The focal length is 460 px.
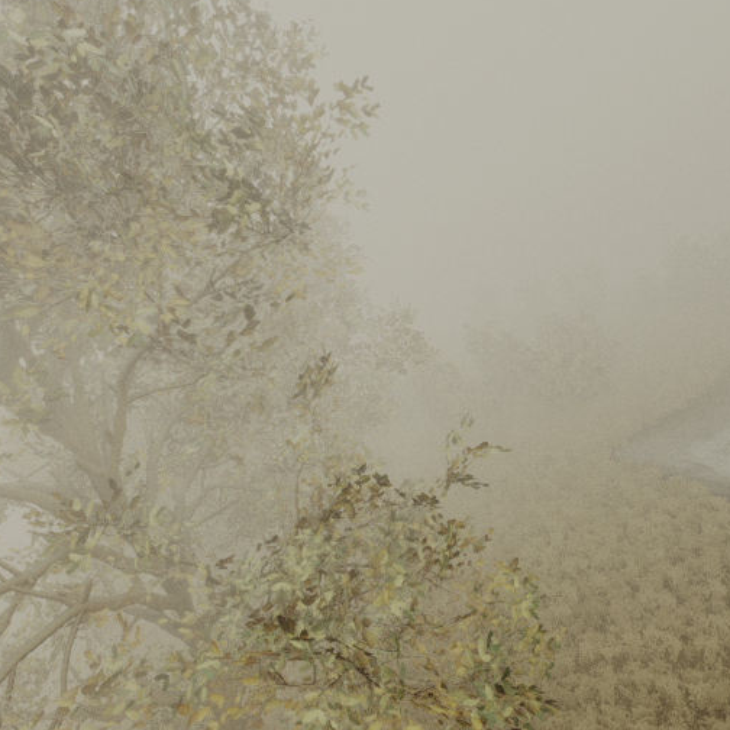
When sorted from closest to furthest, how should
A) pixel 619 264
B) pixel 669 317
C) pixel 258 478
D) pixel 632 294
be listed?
pixel 258 478
pixel 669 317
pixel 632 294
pixel 619 264

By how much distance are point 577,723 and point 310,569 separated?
27.5 ft

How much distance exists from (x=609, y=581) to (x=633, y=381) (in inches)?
648

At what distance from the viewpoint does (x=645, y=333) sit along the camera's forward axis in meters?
34.4

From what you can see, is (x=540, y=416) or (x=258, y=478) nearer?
(x=258, y=478)

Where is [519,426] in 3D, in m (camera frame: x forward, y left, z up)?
(27.37, -9.18, -3.61)

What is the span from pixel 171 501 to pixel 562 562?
14.5 metres

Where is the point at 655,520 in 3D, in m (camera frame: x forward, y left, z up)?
(15.53, -9.81, -5.22)

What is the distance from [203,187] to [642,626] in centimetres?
1484

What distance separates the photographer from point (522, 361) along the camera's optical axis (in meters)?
28.2

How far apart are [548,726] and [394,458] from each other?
19221mm

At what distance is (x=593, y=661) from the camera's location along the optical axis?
39.7 ft

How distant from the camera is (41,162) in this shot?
4.84 m

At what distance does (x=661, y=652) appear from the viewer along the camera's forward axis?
11.5 m

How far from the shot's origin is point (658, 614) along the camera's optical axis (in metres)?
12.7

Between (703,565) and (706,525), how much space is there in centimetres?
139

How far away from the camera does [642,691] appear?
1058cm

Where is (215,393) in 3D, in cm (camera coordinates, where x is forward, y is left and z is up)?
(1114, 354, -65)

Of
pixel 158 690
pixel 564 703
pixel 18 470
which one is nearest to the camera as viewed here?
pixel 158 690

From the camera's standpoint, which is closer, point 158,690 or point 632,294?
point 158,690

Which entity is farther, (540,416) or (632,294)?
(632,294)

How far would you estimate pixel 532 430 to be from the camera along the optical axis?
86.9ft
